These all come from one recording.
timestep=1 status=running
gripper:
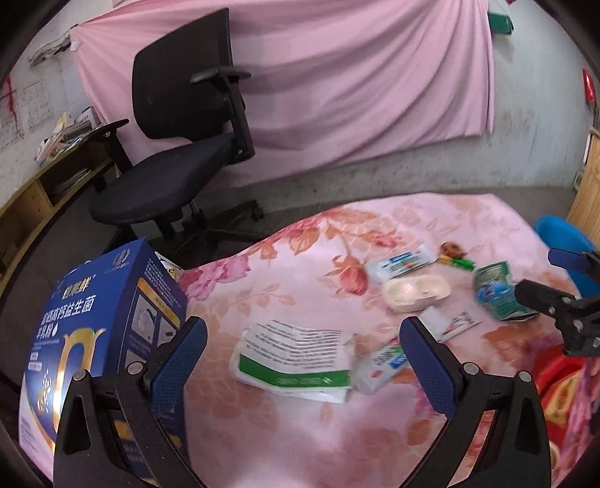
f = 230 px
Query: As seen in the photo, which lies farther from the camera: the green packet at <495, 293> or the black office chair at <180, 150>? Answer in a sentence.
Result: That's the black office chair.
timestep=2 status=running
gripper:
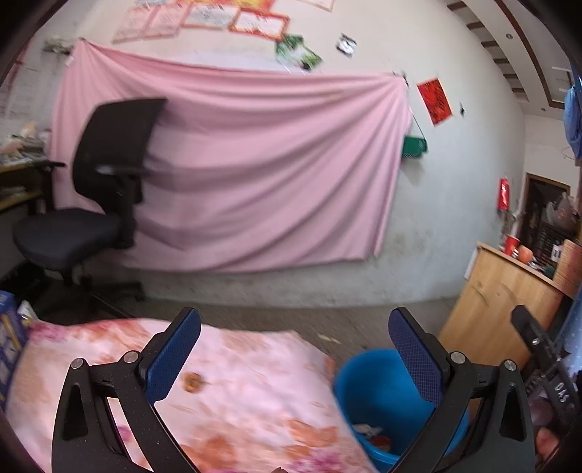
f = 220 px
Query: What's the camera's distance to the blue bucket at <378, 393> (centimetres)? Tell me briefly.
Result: Depth: 40.5 centimetres.
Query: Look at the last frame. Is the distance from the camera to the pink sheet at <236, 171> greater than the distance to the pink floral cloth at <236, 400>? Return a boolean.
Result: True
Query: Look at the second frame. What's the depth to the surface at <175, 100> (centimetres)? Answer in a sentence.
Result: The camera is 68.9 centimetres from the surface at <175, 100>.
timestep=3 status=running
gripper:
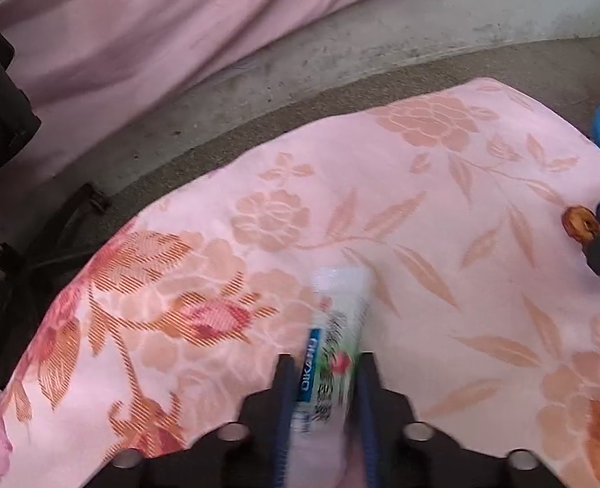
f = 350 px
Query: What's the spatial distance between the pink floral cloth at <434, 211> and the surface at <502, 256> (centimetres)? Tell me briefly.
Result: Straight line: 3.1 centimetres.
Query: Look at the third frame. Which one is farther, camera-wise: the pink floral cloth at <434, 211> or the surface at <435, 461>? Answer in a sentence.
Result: The farther one is the pink floral cloth at <434, 211>.
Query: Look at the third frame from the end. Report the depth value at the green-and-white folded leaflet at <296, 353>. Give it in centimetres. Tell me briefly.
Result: Maybe 13.8 centimetres.
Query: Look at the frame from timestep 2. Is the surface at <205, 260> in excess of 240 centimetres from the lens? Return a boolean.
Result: False
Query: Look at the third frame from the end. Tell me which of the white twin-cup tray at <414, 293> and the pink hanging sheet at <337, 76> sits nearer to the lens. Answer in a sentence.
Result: The white twin-cup tray is closest.
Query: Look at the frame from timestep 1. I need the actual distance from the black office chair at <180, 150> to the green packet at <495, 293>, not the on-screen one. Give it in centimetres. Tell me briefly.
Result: ~79.5 centimetres
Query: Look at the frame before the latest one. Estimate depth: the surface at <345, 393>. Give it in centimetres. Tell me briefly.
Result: About 31.3 centimetres from the camera.
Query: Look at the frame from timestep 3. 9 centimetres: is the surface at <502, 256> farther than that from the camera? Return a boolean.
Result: True
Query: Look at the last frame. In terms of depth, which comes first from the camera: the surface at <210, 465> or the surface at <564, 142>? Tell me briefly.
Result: Should be the surface at <210, 465>.
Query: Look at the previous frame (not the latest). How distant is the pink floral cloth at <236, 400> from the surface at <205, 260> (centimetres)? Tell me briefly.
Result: Just about 83.4 centimetres.
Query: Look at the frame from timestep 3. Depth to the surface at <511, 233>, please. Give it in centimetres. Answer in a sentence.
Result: I'd estimate 11.7 centimetres.
